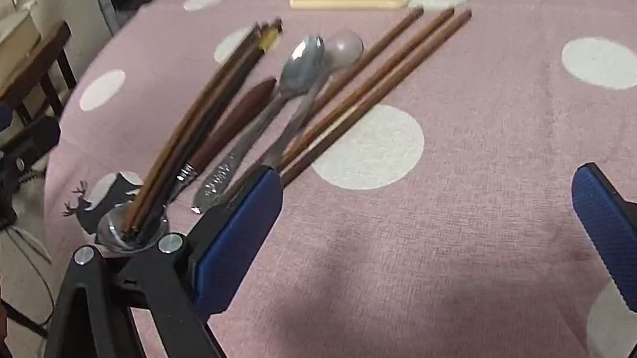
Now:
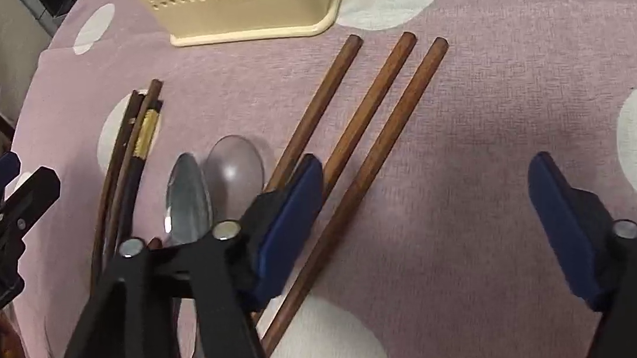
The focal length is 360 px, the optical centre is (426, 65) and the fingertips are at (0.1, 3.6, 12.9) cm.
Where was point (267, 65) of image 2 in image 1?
[363, 17]
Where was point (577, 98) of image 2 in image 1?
[541, 39]
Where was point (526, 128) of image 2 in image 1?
[510, 47]
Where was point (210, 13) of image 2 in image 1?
out of view
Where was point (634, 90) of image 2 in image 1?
[576, 39]
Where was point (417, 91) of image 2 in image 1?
[452, 30]
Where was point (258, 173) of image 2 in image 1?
[358, 50]
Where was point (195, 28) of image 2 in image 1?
out of view
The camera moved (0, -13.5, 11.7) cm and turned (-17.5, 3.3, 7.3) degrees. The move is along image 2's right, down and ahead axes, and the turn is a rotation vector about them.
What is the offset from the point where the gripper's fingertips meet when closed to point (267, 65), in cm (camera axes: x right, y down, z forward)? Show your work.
Same point in image 1: (363, 17)
Lens distortion: small
With the camera's turn undone = (363, 17) rotated by (17.5, -3.3, -7.3) degrees = (321, -94)
Disparity in y = -94 - 65 = -159 px
Pixels from centre = -94 - 65 = -159 px
Depth = (focal length · move down - pixels from centre · move ahead) / disparity = (360 · (-13.5) - (-159) · 11.7) / (-159) = (-4860 - (-1860.3)) / (-159) = -2999.7 / (-159) = 18.9 cm
Right of the camera ≈ -8.9 cm
Down from the camera ≈ 0.0 cm
Offset = (right, down, depth) - fingertips = (-8.9, 0.0, 18.9) - (0.1, 3.6, 12.9) = (-9.0, -3.6, 6.0) cm
Between the fingers? no
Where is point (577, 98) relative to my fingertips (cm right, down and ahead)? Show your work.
Same point in image 1: (541, 39)
Lens distortion: small
With the camera's turn undone = (541, 39) rotated by (17.5, -3.3, -7.3) degrees = (515, -91)
Disparity in y = -91 - 98 = -189 px
Pixels from centre = -91 - 65 = -156 px
Depth = (focal length · move down - pixels from centre · move ahead) / disparity = (360 · (-13.5) - (-156) · 11.7) / (-189) = (-4860 - (-1825.2)) / (-189) = -3034.8 / (-189) = 16.1 cm
Right of the camera ≈ 7.2 cm
Down from the camera ≈ 1.6 cm
Offset = (right, down, depth) - fingertips = (7.2, 1.6, 16.1) - (0.1, 3.6, 12.9) = (7.1, -2.0, 3.2) cm
Between the fingers? no
